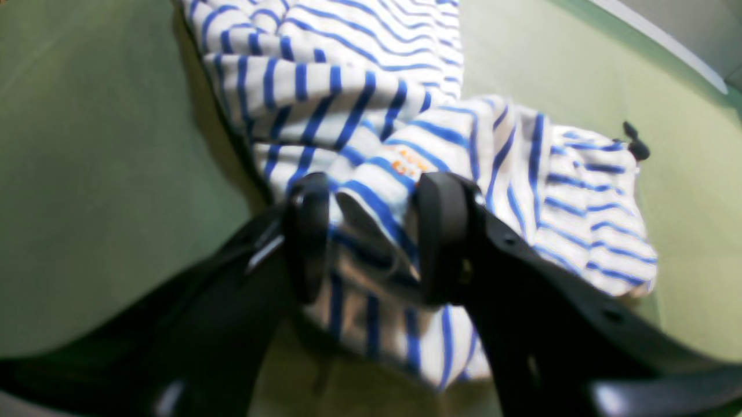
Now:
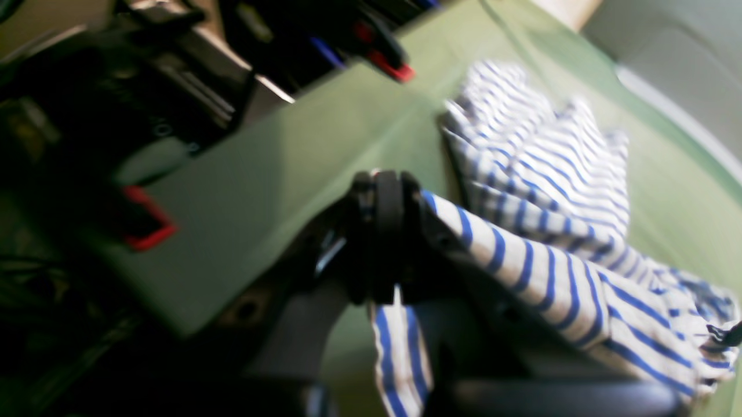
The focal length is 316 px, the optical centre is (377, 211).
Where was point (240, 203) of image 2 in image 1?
out of view
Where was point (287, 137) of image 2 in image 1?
out of view
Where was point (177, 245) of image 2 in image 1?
out of view
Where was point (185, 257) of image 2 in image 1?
out of view
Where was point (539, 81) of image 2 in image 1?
out of view
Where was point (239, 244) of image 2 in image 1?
out of view
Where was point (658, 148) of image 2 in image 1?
out of view
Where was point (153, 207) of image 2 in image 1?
out of view
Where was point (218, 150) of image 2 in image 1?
out of view
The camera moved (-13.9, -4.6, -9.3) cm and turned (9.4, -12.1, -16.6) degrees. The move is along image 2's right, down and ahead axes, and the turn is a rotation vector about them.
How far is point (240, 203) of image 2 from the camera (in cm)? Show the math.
Same point in image 1: out of view, so can't triangulate
Estimated depth ≈ 28.6 cm
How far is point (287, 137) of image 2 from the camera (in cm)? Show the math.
Same point in image 1: out of view, so can't triangulate
Estimated depth ≈ 33.6 cm
